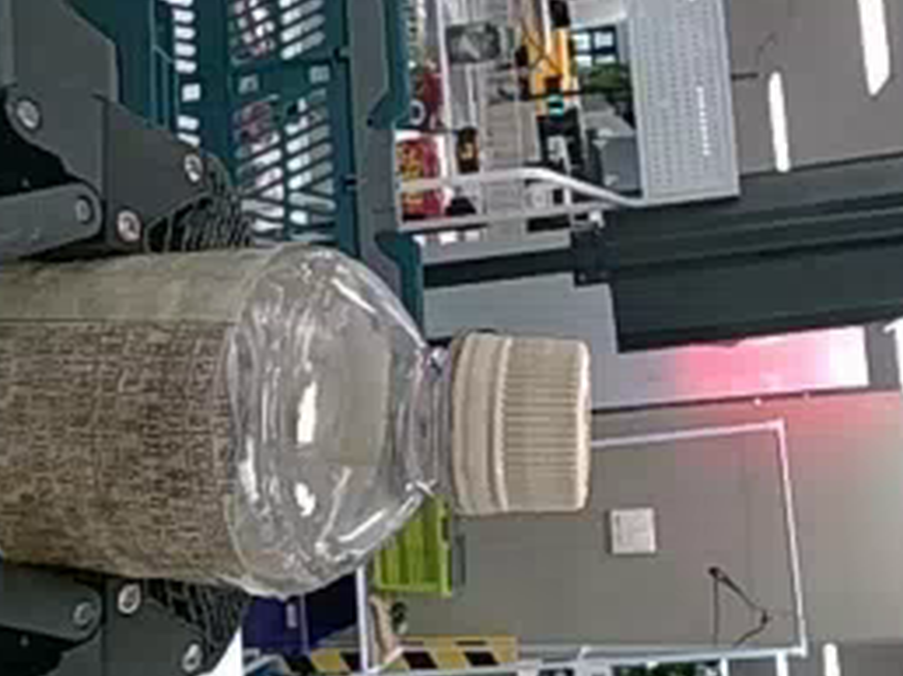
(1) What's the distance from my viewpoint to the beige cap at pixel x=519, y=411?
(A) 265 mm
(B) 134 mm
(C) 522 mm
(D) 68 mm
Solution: B
